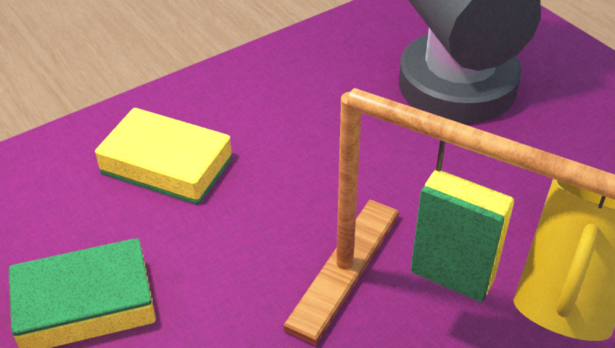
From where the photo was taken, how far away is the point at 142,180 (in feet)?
2.560

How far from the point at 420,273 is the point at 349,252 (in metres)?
0.080

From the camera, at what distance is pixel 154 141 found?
2.591 ft

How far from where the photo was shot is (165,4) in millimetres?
2484

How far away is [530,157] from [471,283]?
120mm

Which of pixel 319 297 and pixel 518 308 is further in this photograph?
pixel 319 297

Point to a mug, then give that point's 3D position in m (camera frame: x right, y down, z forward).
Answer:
(555, 261), at (0.167, 0.059, 0.551)

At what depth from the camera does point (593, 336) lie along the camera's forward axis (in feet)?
1.821

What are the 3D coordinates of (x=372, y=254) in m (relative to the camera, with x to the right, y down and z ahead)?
(0.057, 0.070, 0.719)

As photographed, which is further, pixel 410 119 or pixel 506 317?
pixel 506 317

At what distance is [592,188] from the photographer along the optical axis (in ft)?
1.685

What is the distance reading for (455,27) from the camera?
765 millimetres

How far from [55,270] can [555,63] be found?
1.917 feet

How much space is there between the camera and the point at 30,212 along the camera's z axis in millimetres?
766

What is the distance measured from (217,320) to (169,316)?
0.132ft

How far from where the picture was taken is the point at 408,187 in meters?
0.787

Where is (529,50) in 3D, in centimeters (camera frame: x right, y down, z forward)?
(25.5, -14.2, 94.3)

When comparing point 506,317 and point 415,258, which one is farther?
point 506,317
